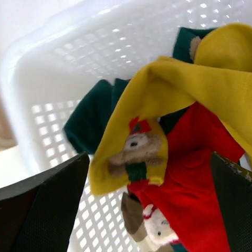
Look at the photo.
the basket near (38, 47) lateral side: left
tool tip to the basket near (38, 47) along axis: 7.6 cm
